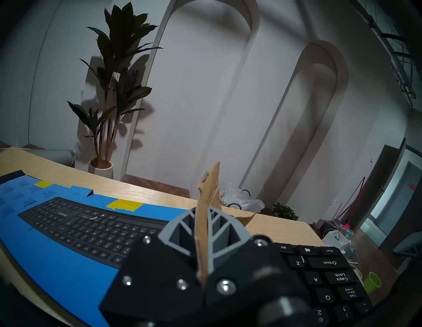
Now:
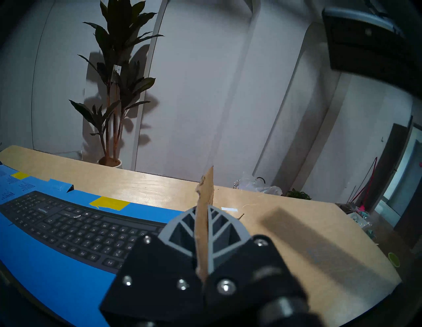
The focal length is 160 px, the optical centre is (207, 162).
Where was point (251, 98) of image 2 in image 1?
[242, 113]
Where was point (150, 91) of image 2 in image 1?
[146, 99]
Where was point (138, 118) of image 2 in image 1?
[132, 123]
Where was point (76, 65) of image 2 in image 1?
[76, 68]
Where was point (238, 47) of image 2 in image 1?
[234, 63]
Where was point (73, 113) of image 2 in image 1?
[69, 114]
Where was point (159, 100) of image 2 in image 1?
[154, 108]
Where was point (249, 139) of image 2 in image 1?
[238, 152]
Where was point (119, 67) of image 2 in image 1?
[118, 74]
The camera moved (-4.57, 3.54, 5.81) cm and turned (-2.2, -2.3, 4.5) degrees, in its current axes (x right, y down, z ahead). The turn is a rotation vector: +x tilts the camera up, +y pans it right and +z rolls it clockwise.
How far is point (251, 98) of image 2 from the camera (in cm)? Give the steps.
Same point in image 1: (242, 113)
Lens distortion: small
Corrected for the turn = (242, 113) rotated by (2.2, 2.3, -4.5) degrees = (245, 103)
Shift in x = 245 - 251 = -6 px, too small to triangulate
Estimated depth ~ 146.6 cm
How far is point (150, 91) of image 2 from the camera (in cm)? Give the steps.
Same point in image 1: (146, 99)
Lens distortion: small
Corrected for the turn = (146, 99) rotated by (2.2, 2.3, -4.5) degrees = (147, 98)
Shift in y = 98 - 91 = 7 px, too small to triangulate
Estimated depth ~ 150.0 cm
